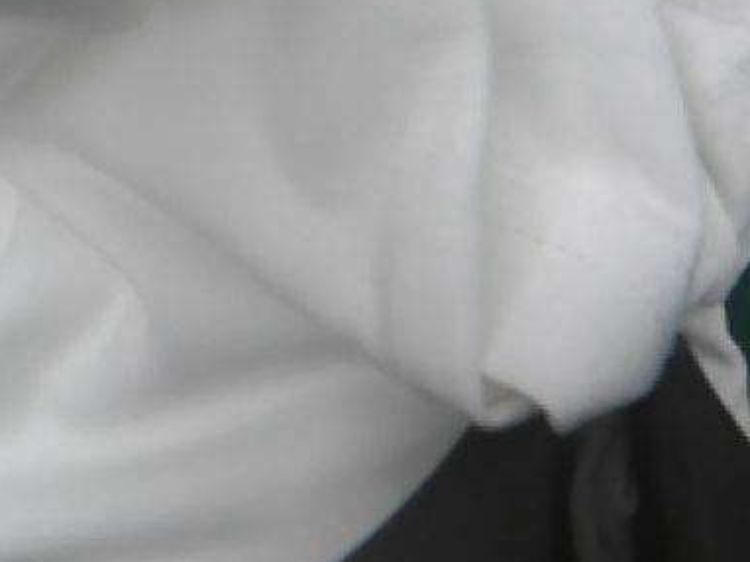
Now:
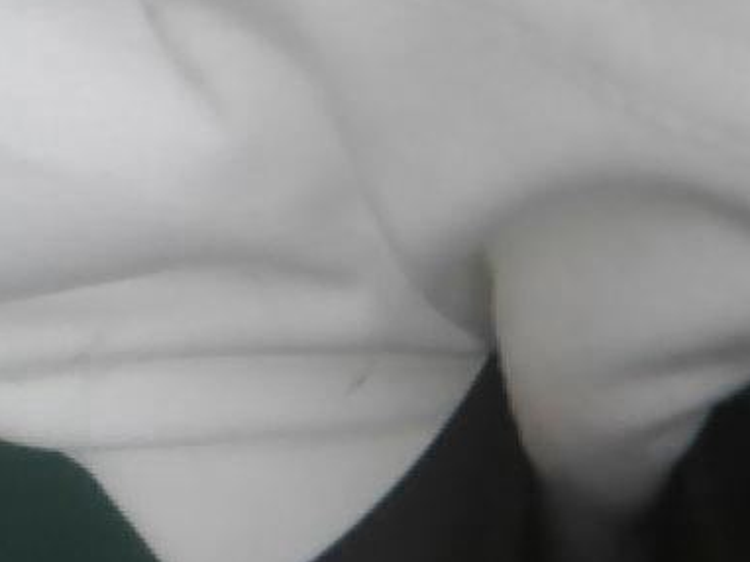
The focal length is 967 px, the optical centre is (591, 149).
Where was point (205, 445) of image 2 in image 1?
out of view
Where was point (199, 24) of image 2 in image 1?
out of view
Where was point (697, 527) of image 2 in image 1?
on the gripper
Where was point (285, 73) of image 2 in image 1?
out of view
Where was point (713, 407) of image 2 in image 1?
on the gripper
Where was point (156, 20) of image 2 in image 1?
out of view
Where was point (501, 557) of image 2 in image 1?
on the gripper
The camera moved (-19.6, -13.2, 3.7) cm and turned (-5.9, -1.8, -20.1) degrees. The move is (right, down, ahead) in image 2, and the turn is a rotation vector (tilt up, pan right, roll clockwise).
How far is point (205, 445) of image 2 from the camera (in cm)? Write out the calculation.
Same point in image 1: out of view, so can't triangulate
Depth: about 13.3 cm
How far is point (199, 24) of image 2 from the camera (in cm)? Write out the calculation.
Same point in image 1: out of view, so can't triangulate
Depth: about 11.9 cm
